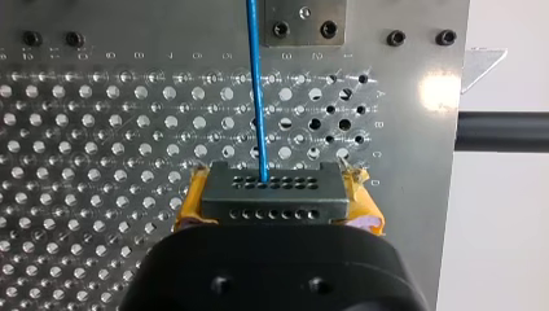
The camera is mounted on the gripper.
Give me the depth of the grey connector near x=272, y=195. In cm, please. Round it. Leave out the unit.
11
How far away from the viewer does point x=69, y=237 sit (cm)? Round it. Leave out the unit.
31
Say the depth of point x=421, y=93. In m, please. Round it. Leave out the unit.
0.27
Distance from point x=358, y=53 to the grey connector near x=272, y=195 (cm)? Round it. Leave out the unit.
18
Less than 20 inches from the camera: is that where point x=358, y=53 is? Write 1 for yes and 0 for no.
1
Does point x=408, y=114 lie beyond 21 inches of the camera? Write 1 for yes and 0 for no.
0
